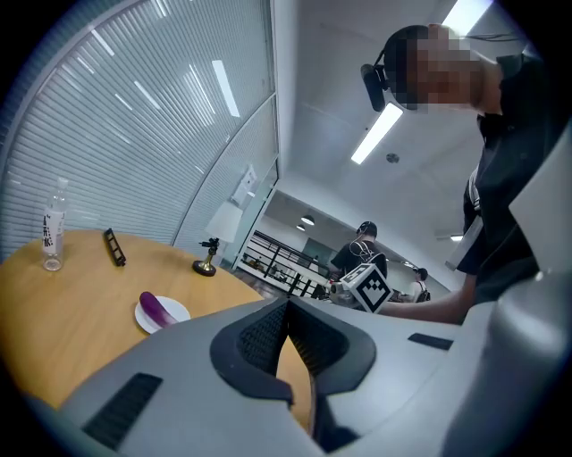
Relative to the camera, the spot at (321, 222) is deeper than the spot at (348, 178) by 5.0 ft.
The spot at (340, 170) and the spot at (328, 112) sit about 4.4 ft from each other.
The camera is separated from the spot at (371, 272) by 0.6 ft.
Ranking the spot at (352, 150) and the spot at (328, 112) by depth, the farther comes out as the spot at (352, 150).
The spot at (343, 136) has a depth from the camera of 6.6 ft.
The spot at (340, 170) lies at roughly 9.1 ft from the camera.
